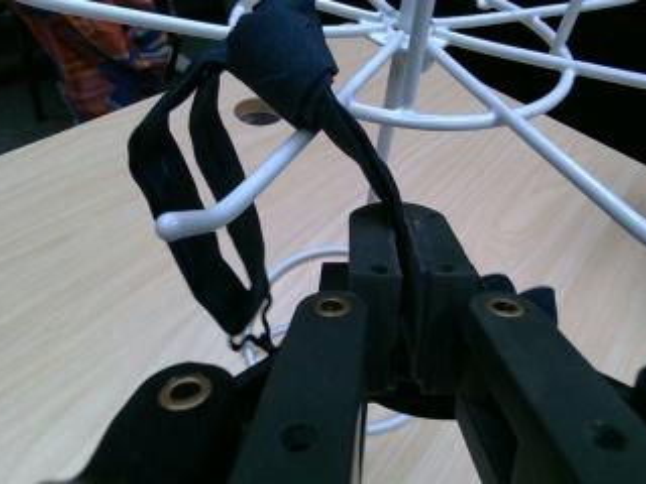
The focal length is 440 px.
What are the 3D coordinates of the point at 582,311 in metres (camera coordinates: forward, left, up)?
(0.312, -0.195, -0.053)

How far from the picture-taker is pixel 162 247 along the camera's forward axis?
1.072 ft

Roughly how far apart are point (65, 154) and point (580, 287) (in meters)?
0.433

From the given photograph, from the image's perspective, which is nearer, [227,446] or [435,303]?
[227,446]

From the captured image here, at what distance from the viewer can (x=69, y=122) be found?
141.3 centimetres

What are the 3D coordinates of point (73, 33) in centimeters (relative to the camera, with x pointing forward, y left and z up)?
(84.8, 45.6, 38.5)

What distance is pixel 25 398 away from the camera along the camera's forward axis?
25.4cm

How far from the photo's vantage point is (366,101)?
1.539ft

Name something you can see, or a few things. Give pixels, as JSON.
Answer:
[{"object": "wire rack", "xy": [499, 91]}, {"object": "dark fabric band", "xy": [214, 140]}]

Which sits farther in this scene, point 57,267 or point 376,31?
point 57,267

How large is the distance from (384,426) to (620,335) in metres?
0.193

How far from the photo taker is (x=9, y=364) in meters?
0.266

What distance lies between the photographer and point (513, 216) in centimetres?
37.1

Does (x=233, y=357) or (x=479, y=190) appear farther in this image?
(x=479, y=190)

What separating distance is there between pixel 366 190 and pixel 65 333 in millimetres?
239

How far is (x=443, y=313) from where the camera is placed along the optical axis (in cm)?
8.2

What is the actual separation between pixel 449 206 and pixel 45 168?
332 millimetres

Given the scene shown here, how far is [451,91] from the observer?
1.633ft
